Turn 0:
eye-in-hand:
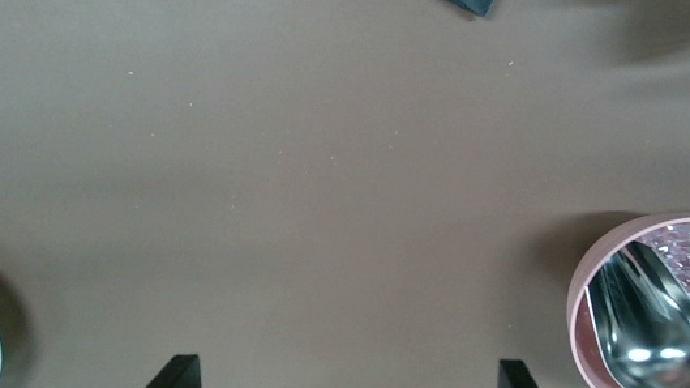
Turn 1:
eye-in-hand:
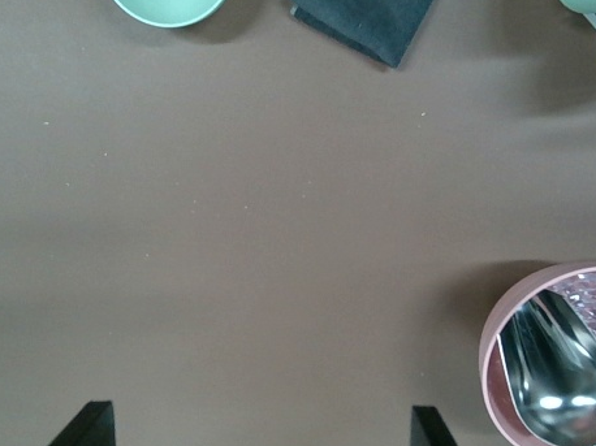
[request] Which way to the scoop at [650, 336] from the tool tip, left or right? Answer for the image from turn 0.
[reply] right
